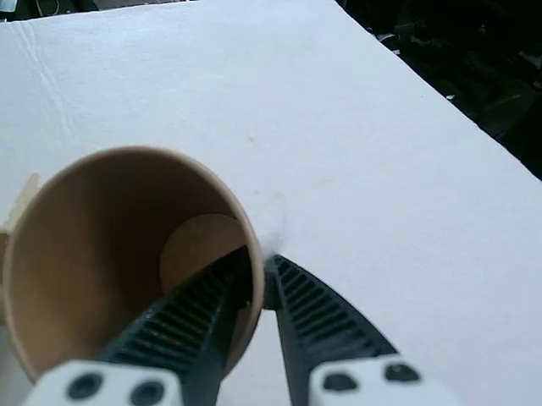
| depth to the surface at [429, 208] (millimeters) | 334 |
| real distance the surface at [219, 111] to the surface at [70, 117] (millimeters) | 125 |
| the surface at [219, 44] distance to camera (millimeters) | 418 |
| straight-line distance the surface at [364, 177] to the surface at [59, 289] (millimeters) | 263 |
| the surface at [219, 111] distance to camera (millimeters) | 357 |
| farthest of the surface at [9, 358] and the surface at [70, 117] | surface at [70, 117] |
